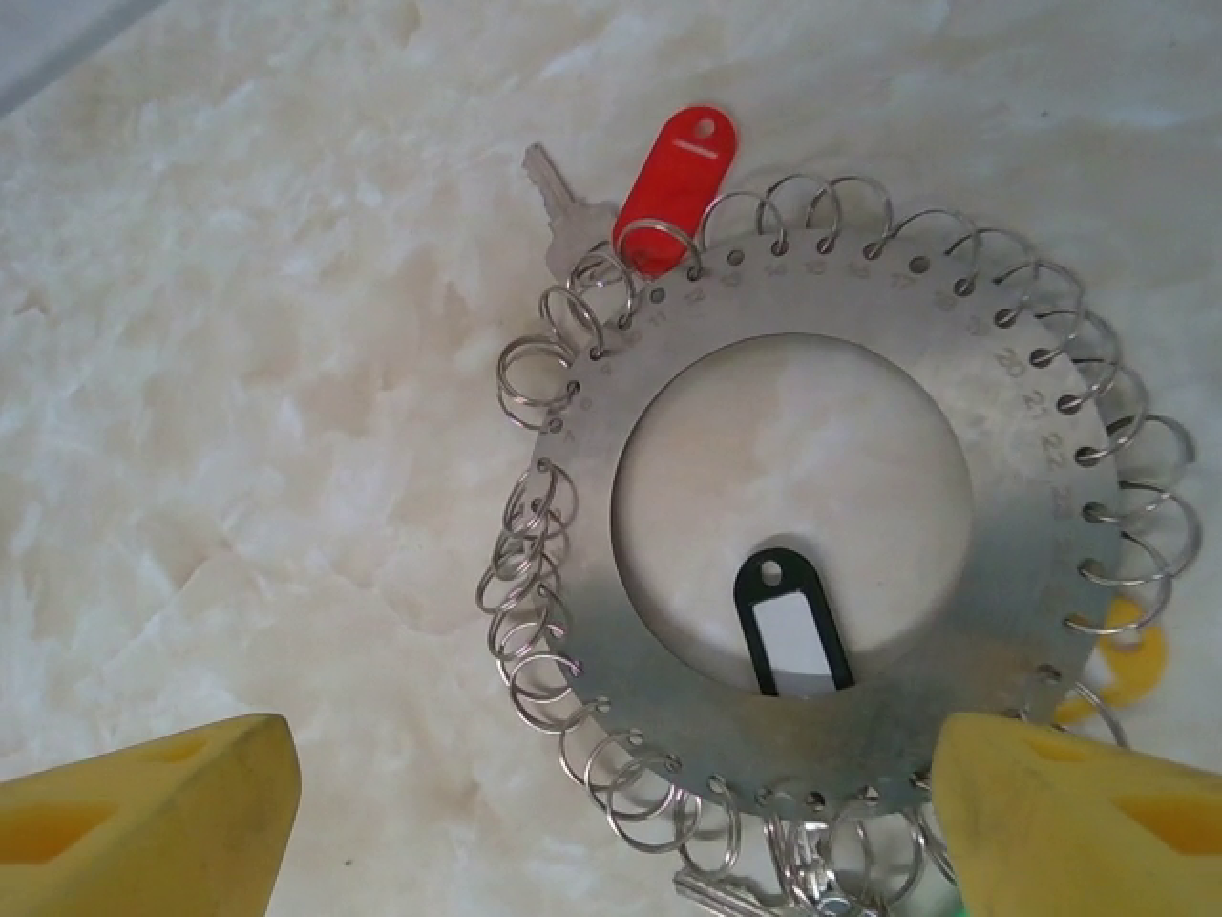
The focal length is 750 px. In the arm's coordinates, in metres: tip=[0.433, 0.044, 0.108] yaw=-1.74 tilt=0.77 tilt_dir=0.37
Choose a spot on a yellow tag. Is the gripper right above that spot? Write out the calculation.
Yellow tag: at (1127, 669)
Where the gripper would land: (794, 683)
Gap right in the picture ≈ 0.067 m
Gap up in the picture ≈ 0.005 m
Picture right, in the arm's axes = (cos(yaw), sin(yaw)) = (cos(-1.74), sin(-1.74)) = (-0.168, -0.986)
Picture up, in the arm's axes = (-sin(yaw), cos(yaw)) = (0.986, -0.168)
Move = gap right × picture right + gap up × picture up = 0.067 × (-0.168, -0.986) + 0.005 × (0.986, -0.168) = (-0.006, -0.067) m
New position = tip + move = (0.433, 0.044) + (-0.006, -0.067) = (0.427, -0.023) m
Distance to move = √((-0.006)² + (-0.067)²) = 0.067 m
Lined up (within 0.02 m)? 0.067 ≥ 0.02, so no
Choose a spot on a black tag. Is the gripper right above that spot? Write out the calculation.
Black tag: at (793, 619)
Where the gripper would land: (794, 683)
Gap right in the picture ≈ 0.000 m
Gap up in the picture ≈ 0.015 m
Picture right, in the arm's axes = (cos(yaw), sin(yaw)) = (cos(-1.74), sin(-1.74)) = (-0.168, -0.986)
Picture up, in the arm's axes = (-sin(yaw), cos(yaw)) = (0.986, -0.168)
Move = gap right × picture right + gap up × picture up = 0.000 × (-0.168, -0.986) + 0.015 × (0.986, -0.168) = (0.015, -0.003) m
New position = tip + move = (0.433, 0.044) + (0.015, -0.003) = (0.448, 0.041) m
Distance to move = √(0.015² + (-0.003)²) = 0.015 m
Lined up (within 0.02 m)? 0.015 < 0.02, so yes
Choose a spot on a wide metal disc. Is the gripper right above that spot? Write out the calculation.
Wide metal disc: at (631, 633)
Where the gripper would land: (794, 683)
Gap right in the picture ≈ -0.041 m
Gap up in the picture ≈ 0.012 m
Picture right, in the arm's axes = (cos(yaw), sin(yaw)) = (cos(-1.74), sin(-1.74)) = (-0.168, -0.986)
Picture up, in the arm's axes = (-sin(yaw), cos(yaw)) = (0.986, -0.168)
Move = gap right × picture right + gap up × picture up = -0.041 × (-0.168, -0.986) + 0.012 × (0.986, -0.168) = (0.019, 0.038) m
New position = tip + move = (0.433, 0.044) + (0.019, 0.038) = (0.452, 0.082) m
Distance to move = √(0.019² + 0.038²) = 0.042 m
Lined up (within 0.02 m)? 0.042 ≥ 0.02, so no
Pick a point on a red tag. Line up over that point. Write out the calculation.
Red tag: at (673, 182)
Where the gripper would land: (794, 683)
Gap right in the picture ≈ -0.025 m
Gap up in the picture ≈ 0.134 m
Picture right, in the arm's axes = (cos(yaw), sin(yaw)) = (cos(-1.74), sin(-1.74)) = (-0.168, -0.986)
Picture up, in the arm's axes = (-sin(yaw), cos(yaw)) = (0.986, -0.168)
Move = gap right × picture right + gap up × picture up = -0.025 × (-0.168, -0.986) + 0.134 × (0.986, -0.168) = (0.136, 0.002) m
New position = tip + move = (0.433, 0.044) + (0.136, 0.002) = (0.569, 0.046) m
Distance to move = √(0.136² + 0.002²) = 0.136 m
Lined up before the move (within 0.02 m)? 0.136 ≥ 0.02, so no
